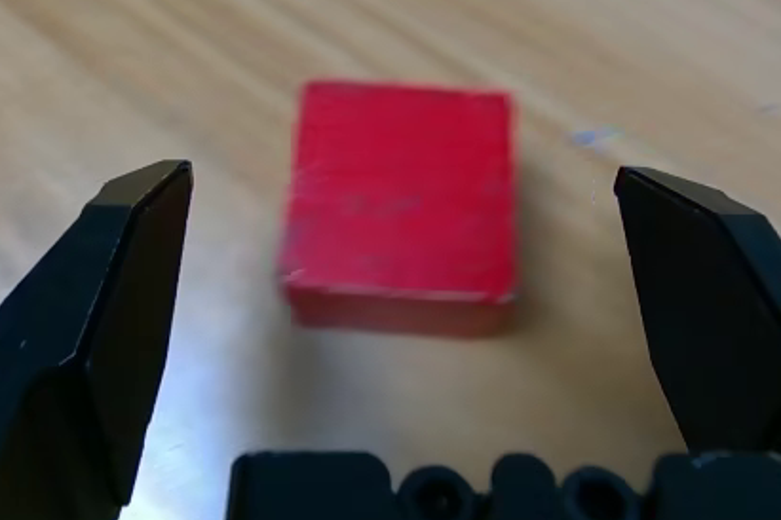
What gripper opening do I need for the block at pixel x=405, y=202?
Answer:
3.8 centimeters
